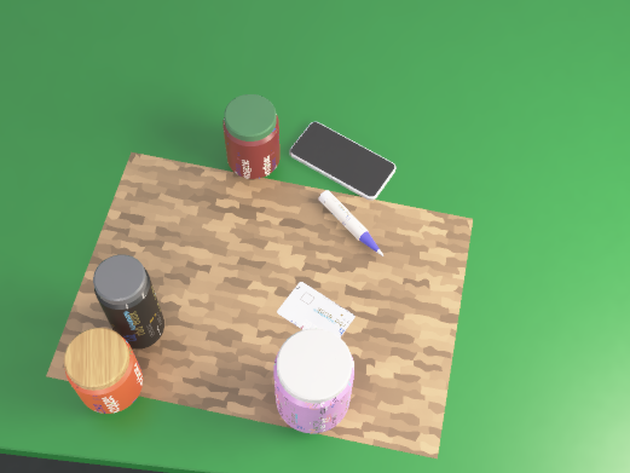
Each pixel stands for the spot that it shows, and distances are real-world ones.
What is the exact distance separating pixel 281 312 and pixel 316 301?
47mm

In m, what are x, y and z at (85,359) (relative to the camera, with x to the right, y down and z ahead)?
(-0.255, 0.137, 0.988)

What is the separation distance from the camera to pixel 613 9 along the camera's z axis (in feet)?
4.52

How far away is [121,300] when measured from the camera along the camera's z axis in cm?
96.8

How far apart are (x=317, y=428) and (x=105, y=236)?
0.39 meters

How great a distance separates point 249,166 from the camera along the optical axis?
1.18 meters

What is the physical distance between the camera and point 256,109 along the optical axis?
44.98 inches

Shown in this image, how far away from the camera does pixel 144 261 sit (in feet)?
3.78

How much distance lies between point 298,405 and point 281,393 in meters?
0.02

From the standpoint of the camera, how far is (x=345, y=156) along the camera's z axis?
1.23 metres

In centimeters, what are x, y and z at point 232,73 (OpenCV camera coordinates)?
(-12.1, -24.1, 130.2)

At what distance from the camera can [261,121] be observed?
1134mm

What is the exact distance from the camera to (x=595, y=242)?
1.18 meters

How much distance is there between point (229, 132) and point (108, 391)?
14.25 inches

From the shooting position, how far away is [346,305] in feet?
3.70

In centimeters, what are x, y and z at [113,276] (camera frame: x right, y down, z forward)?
(-22.3, 4.4, 97.9)

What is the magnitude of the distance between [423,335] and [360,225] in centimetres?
16.8
